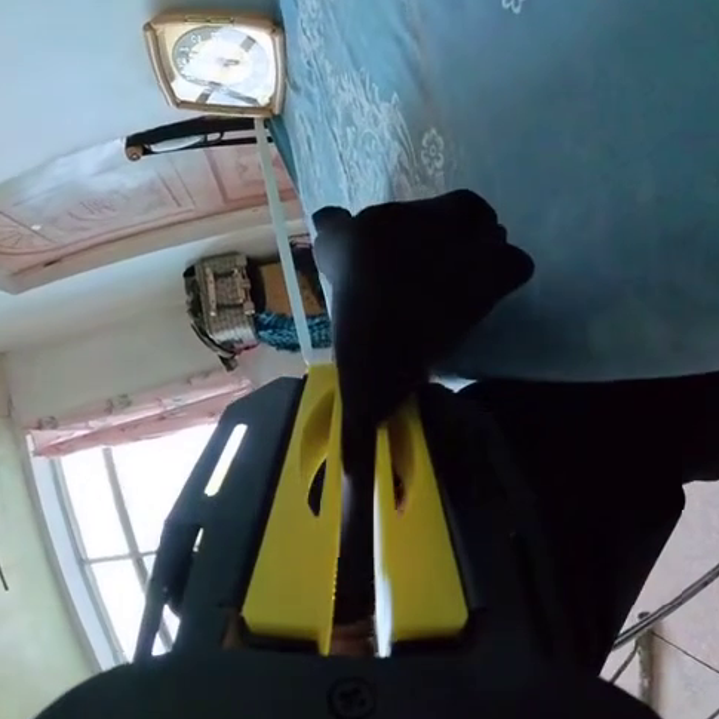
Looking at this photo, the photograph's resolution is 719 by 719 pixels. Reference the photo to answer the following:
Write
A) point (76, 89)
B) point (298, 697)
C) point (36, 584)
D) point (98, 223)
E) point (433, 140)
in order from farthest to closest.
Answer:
point (36, 584)
point (98, 223)
point (76, 89)
point (433, 140)
point (298, 697)

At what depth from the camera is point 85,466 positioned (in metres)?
3.727

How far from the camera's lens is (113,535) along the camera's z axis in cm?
374.6

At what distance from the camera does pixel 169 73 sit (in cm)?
108.7

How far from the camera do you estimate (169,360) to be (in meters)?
3.619

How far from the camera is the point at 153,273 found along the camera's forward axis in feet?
9.356

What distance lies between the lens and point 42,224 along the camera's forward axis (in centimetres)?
190.0

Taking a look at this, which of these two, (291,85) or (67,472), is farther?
(67,472)

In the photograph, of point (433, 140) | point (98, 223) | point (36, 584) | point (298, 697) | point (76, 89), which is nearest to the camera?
point (298, 697)

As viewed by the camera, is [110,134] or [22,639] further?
[22,639]

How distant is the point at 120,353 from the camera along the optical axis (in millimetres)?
3573

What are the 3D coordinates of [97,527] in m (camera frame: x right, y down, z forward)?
(-2.823, 1.765, 3.729)

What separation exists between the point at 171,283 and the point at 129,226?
2.889ft

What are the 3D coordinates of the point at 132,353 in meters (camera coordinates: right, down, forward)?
(-2.132, -0.072, 3.585)

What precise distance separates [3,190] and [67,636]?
4.448 m

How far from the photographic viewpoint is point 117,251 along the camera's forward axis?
8.109 ft

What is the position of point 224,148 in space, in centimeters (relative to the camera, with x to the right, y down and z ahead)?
(-65.7, -103.5, 184.4)

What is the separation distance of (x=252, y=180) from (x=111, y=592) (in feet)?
14.577

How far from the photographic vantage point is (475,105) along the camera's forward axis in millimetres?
266

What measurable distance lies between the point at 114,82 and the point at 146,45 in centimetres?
25.2

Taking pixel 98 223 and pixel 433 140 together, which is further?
pixel 98 223

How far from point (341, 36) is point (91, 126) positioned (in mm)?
1300

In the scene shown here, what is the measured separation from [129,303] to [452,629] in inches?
149.57
